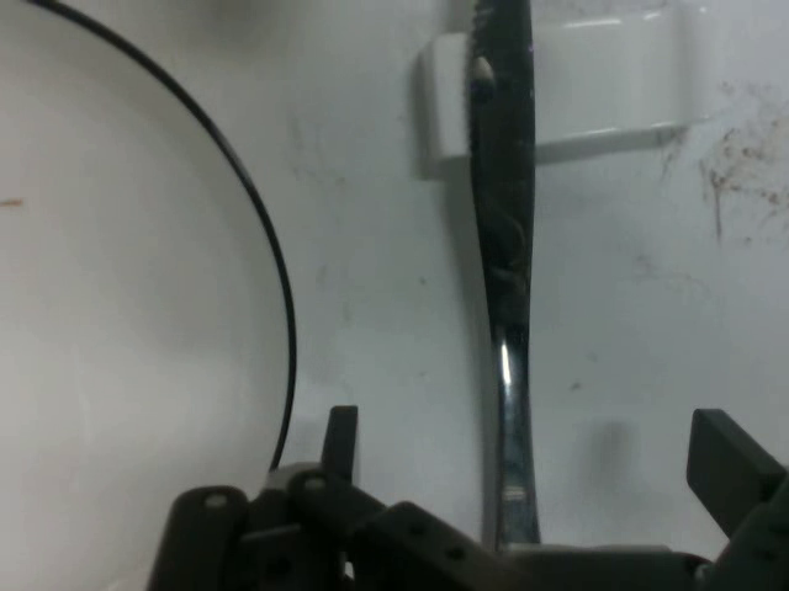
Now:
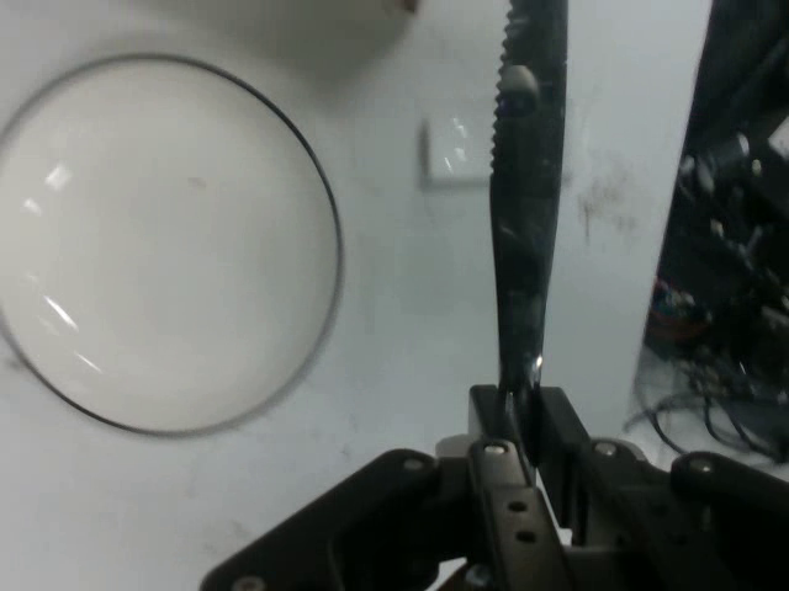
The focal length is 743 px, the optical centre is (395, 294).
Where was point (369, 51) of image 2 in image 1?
out of view
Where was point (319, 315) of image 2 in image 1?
[267, 411]
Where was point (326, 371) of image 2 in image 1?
hidden
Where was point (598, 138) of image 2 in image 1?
[730, 51]
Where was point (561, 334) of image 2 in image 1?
[681, 393]
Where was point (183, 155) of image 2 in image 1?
out of view
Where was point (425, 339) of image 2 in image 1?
[453, 426]
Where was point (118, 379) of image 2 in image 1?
out of view
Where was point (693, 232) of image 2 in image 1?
hidden
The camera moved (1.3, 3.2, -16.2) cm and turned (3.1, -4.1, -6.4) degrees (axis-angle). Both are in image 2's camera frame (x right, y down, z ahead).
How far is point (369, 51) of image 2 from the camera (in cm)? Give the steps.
In image 1: out of view, so can't triangulate
Depth ≈ 35.9 cm
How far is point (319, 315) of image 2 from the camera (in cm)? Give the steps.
In image 1: (267, 411)
Lens distortion: small
Without the rotation = (267, 411) rotated by (-3.1, 4.1, 6.4) degrees = (306, 439)
Disparity in y = 439 - 315 = 124 px
Pixels from centre = 439 - 294 = 145 px
Depth = (focal length × move down - pixels from centre × move ahead) / disparity = (743 × 3.2 - 145 × (-16.2)) / 124 = (2377.6 - (-2349)) / 124 = 4726.6 / 124 = 38.1 cm
